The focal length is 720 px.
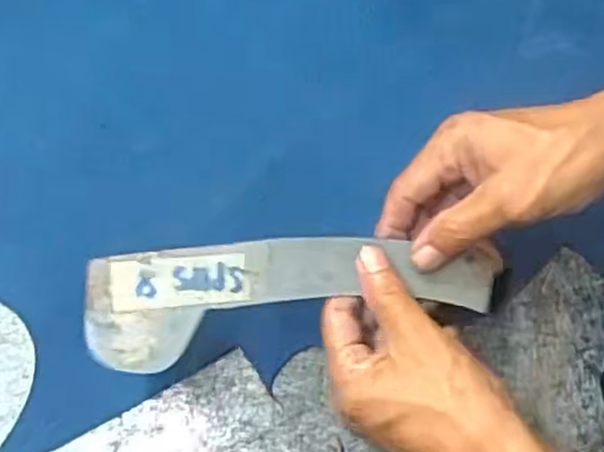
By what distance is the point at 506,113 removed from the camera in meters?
0.363

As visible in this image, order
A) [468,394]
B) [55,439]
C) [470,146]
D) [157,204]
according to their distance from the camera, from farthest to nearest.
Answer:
[157,204] → [55,439] → [470,146] → [468,394]

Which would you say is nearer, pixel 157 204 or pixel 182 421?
pixel 182 421

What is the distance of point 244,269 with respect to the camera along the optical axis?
0.367 metres

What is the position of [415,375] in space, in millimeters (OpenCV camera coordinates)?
(52, 69, 335)

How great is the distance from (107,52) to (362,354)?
0.298 metres

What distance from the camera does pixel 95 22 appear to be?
1.702ft

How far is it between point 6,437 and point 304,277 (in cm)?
20.0

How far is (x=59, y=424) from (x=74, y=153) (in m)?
0.173

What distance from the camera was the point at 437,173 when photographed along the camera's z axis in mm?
372

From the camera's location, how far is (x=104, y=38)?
0.517 meters

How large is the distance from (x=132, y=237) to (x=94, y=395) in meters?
0.098

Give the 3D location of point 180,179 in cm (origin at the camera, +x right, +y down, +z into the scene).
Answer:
(-8.0, -3.1, 47.7)

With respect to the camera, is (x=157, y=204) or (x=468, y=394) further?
(x=157, y=204)

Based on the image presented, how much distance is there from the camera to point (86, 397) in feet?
1.400

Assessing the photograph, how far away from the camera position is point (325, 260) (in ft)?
1.232

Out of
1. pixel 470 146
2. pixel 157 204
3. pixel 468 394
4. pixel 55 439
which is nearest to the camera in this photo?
pixel 468 394

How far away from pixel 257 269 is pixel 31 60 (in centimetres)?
25.5

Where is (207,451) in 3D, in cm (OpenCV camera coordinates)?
(-5.3, 12.8, 41.9)

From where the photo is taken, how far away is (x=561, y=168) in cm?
34.7

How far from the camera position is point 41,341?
1.445ft

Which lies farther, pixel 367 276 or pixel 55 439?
pixel 55 439

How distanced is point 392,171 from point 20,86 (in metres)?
0.260
